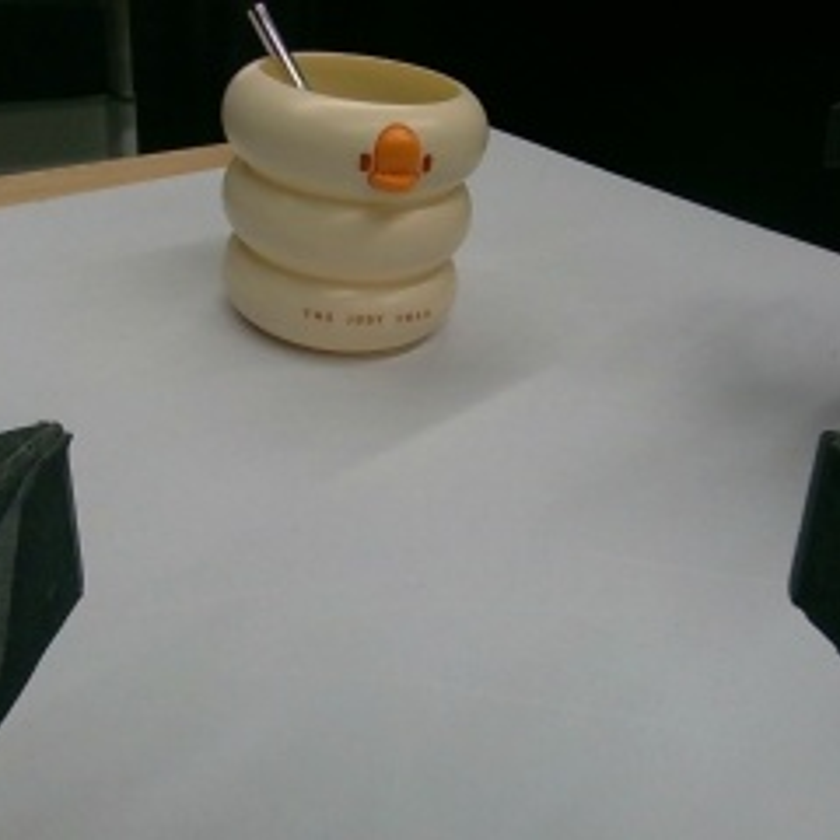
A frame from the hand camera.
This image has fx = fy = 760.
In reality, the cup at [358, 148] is 9.5 centimetres wide.
